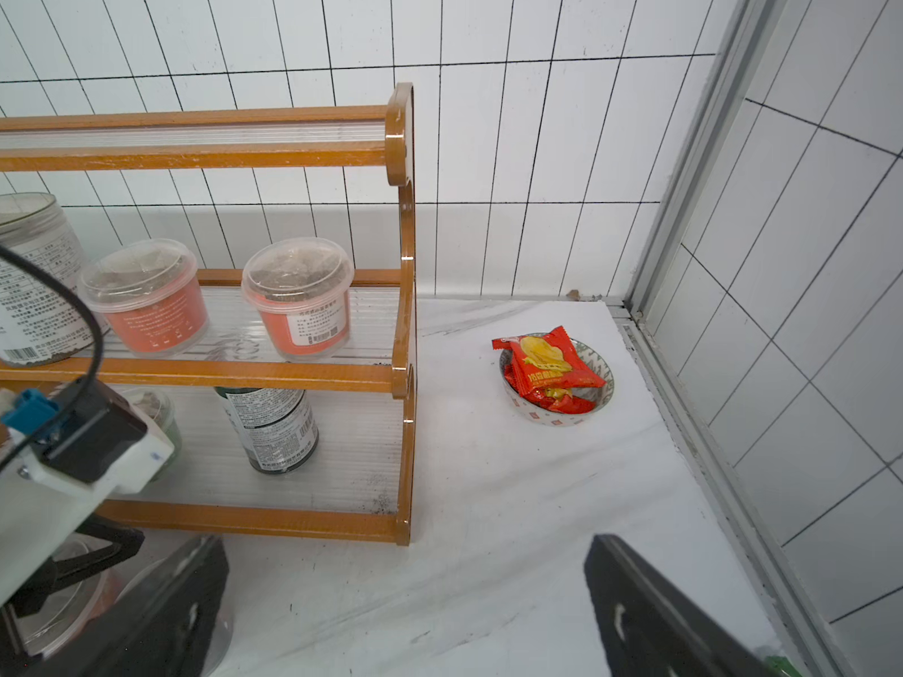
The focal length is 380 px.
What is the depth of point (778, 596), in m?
0.331
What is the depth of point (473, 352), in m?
0.524
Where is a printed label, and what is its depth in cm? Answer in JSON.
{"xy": [316, 325], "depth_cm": 27.0}
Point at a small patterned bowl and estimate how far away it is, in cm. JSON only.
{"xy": [599, 396], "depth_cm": 39.9}
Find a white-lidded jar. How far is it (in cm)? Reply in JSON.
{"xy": [298, 273], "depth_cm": 26.7}
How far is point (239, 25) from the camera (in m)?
0.449
